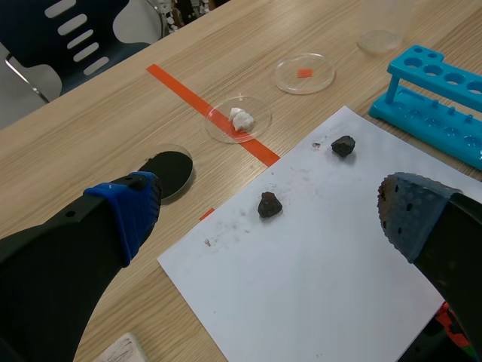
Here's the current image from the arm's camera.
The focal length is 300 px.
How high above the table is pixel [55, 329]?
210 millimeters.

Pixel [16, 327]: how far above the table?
222 millimeters.

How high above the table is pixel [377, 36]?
20 millimeters.

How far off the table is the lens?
280 millimeters.

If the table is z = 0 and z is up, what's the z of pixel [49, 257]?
223 millimeters.

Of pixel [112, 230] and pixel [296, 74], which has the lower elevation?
Pixel [296, 74].

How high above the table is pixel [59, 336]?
208 millimeters.

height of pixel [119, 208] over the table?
209 millimeters.

